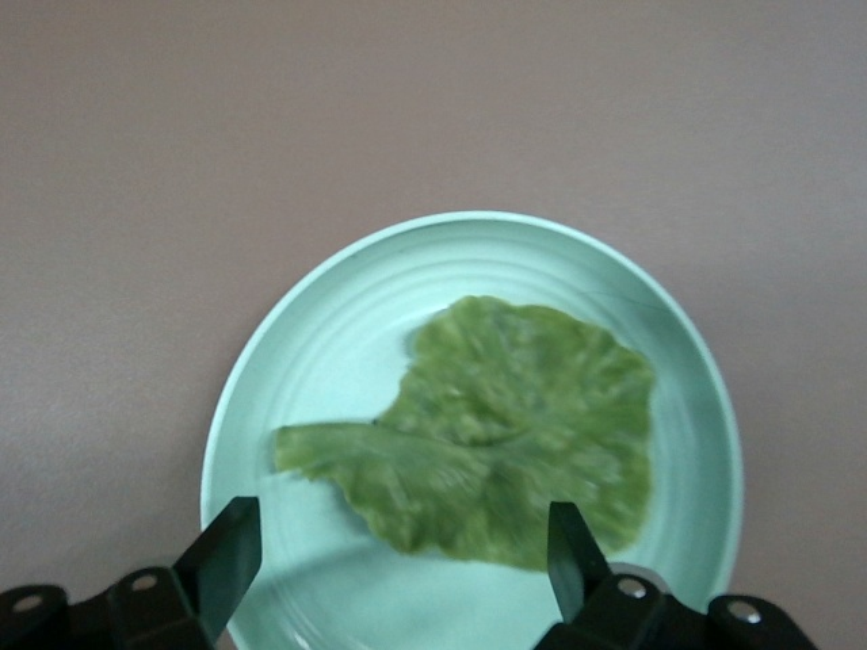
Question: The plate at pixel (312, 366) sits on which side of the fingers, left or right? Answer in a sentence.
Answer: Aligning the TCP with the plate at pixel (312, 366) requires a shift to the left.

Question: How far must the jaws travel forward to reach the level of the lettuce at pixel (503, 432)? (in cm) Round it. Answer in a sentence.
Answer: For the fingertips to be even with the lettuce at pixel (503, 432), the arm must advance 4 centimetres.

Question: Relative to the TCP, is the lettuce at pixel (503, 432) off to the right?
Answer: Yes.

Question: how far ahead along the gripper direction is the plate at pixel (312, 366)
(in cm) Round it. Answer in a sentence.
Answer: Looking down the gripper's axis, the fingertips are behind the plate at pixel (312, 366) by 3 centimetres.

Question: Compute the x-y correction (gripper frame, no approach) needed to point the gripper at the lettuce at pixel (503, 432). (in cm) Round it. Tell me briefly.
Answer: The gripper should go 4 centimetres right and 2 centimetres up.

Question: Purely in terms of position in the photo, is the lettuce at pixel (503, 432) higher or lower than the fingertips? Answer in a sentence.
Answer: In the photo, the lettuce at pixel (503, 432) appears higher than the fingertips.

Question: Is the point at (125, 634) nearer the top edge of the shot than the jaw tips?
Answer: No.

